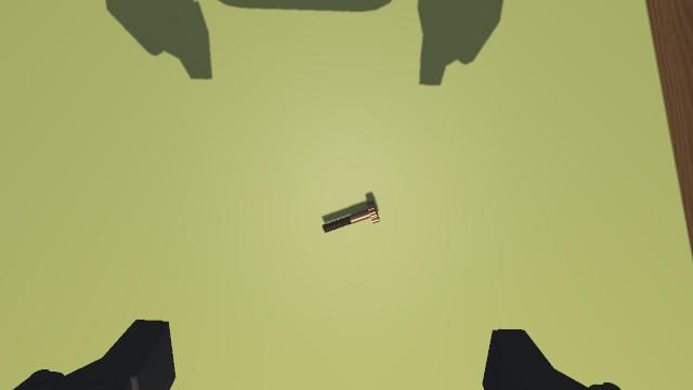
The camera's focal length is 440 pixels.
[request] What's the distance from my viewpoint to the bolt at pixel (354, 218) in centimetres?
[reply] 28.0 cm
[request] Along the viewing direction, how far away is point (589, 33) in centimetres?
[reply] 24.6 cm
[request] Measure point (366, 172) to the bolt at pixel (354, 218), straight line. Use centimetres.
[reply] 3.0 cm
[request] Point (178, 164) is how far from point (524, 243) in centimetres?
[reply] 23.3 cm
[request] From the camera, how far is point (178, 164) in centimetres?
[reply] 27.2 cm
